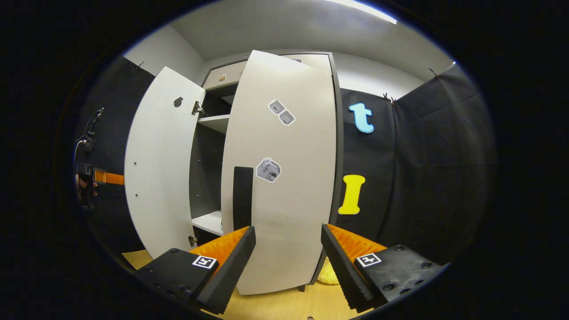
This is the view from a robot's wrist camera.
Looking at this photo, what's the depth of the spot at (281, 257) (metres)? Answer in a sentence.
Along the camera's viewing axis, the spot at (281, 257) is 0.311 m out.

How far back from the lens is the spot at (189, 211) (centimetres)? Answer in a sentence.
The distance between the lens and the spot at (189, 211) is 41.5 cm.

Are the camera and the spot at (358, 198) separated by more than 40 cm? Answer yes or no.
yes

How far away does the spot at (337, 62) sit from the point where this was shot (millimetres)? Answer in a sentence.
The z-distance from the camera to the spot at (337, 62) is 1038 mm.

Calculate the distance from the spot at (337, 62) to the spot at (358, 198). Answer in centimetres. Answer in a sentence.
The spot at (337, 62) and the spot at (358, 198) sit about 147.6 cm from each other.

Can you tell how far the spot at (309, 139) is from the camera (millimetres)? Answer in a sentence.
From the viewpoint of this photo, the spot at (309, 139) is 322 mm away.

